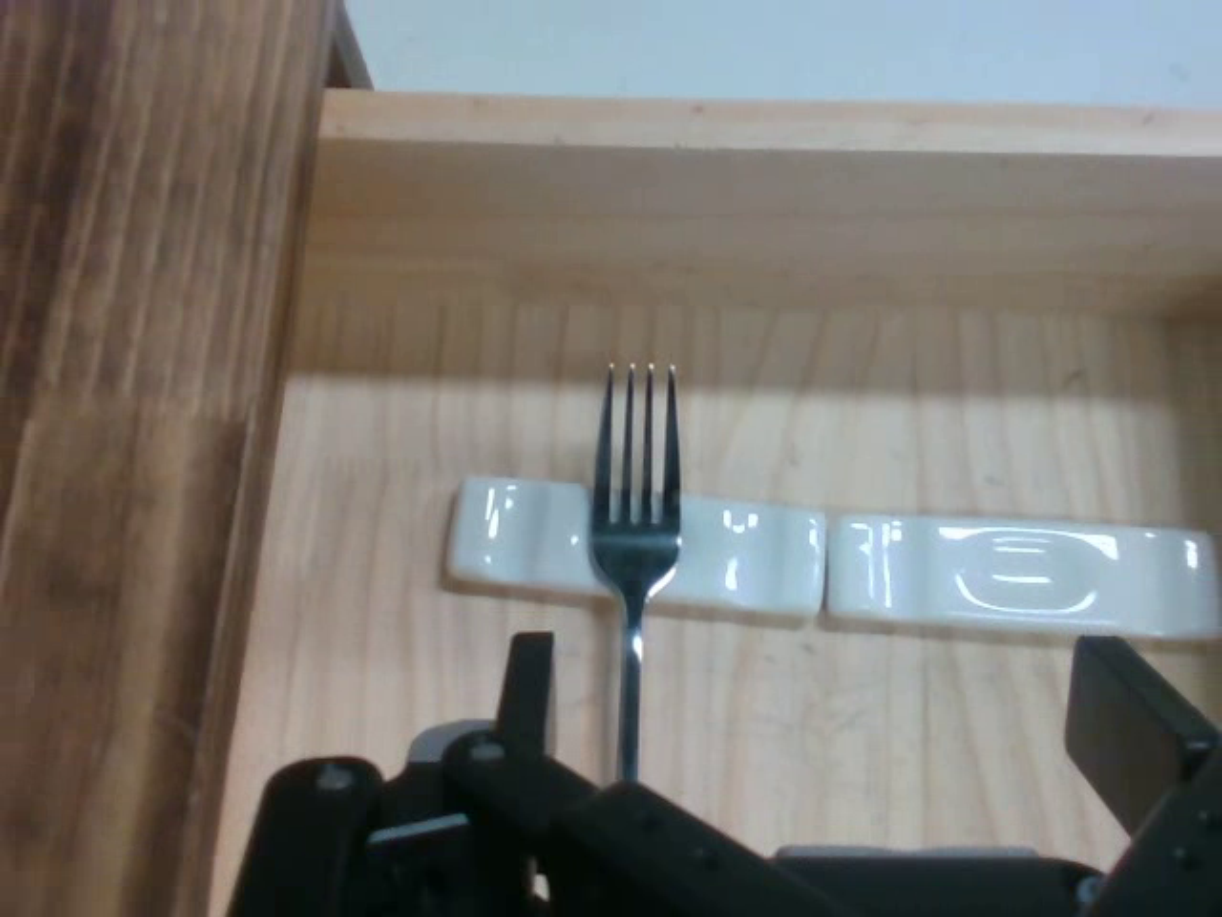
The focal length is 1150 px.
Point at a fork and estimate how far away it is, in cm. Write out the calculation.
Location: (634, 533)
Edges: (600, 573), (673, 573)
Span in the image = 673 - 600 = 73 px
Physical span ≈ 2.2 cm
Depth = focal length * physical span / span in the image = 1150 * 2.2 / 73 = 34.7 cm
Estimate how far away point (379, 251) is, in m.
0.368
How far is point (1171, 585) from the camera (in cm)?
34.6
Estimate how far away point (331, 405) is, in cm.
38.6
